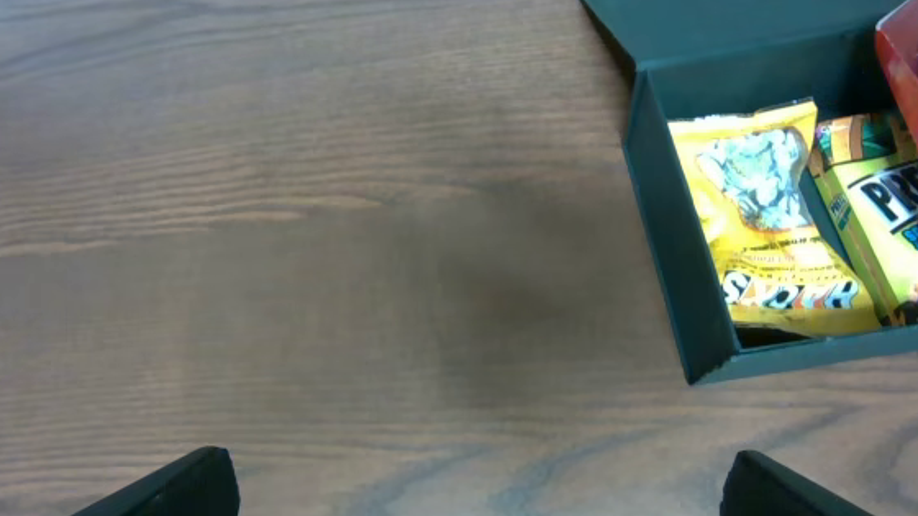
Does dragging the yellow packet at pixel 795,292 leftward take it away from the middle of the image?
No
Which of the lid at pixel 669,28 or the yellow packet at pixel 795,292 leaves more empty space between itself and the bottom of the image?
The lid
